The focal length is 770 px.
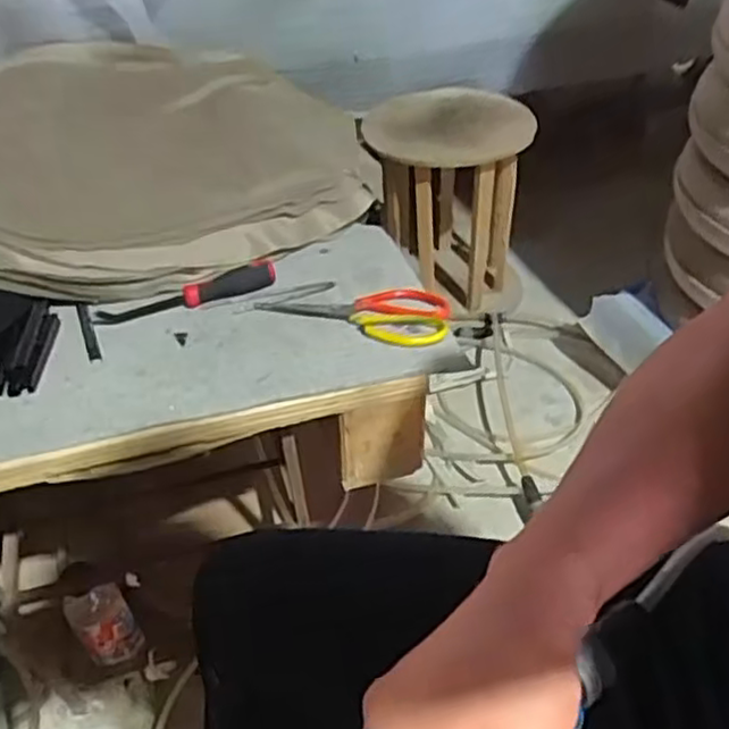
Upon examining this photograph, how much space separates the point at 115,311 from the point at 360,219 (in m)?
0.315

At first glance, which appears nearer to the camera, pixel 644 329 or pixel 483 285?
pixel 644 329

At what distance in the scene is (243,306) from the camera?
83.7 cm

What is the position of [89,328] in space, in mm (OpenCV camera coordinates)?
(-289, -37, 815)

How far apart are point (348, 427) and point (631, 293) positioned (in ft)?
2.451

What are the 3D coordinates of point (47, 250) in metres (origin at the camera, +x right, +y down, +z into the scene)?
(-0.354, -0.126, 0.868)

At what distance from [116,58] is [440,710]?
1.287 meters

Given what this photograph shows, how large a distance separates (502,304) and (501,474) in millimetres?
410

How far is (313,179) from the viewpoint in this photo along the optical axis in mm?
957

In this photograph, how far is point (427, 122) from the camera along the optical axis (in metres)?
1.455

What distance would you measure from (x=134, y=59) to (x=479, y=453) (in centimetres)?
87.6

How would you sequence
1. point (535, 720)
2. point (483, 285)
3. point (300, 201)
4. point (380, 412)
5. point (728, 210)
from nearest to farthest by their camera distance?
point (535, 720) < point (380, 412) < point (300, 201) < point (728, 210) < point (483, 285)

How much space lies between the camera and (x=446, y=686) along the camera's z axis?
0.302 metres

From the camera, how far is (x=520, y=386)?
1.373 m

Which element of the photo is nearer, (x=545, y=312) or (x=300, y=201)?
(x=300, y=201)

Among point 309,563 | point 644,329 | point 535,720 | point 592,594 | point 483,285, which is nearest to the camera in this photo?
point 535,720

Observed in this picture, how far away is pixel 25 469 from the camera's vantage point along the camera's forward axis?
2.207 feet

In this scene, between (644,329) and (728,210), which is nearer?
(728,210)

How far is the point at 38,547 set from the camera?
1.190 meters

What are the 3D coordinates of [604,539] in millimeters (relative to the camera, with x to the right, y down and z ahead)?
(106, 78, 338)

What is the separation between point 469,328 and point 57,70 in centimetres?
83.2

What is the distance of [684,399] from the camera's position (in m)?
0.371

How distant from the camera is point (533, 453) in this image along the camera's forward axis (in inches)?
49.83
